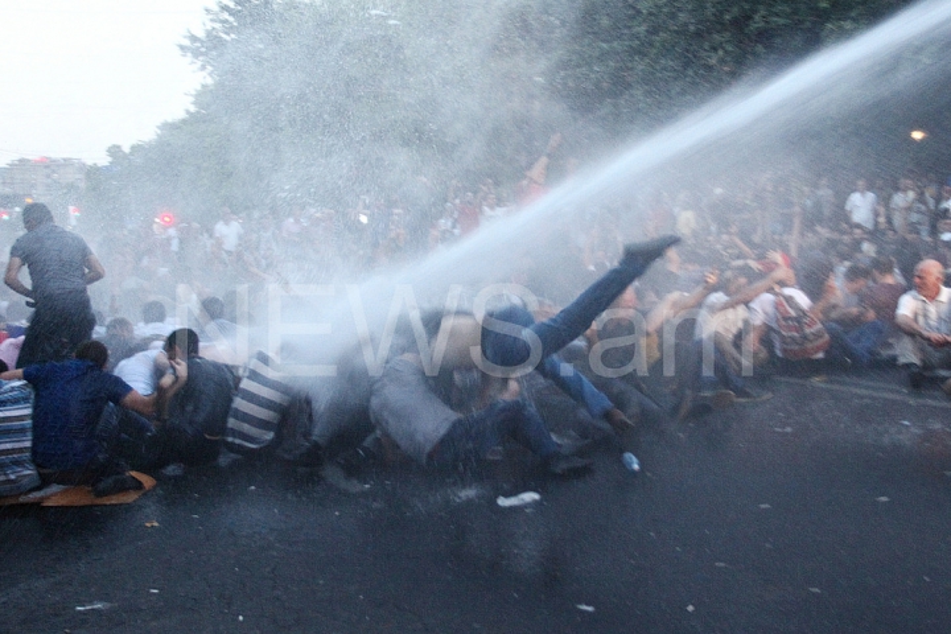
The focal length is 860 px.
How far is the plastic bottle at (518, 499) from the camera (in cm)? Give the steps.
Opposite edges: (496, 504), (541, 496)
Actual span ≈ 25.4 cm
Apparent span = √((541 − 496)² + (504 − 496)²) = 46 px
Depth = focal length × actual span ÷ apparent span = 860 × 25.4 ÷ 46 = 474.9 cm
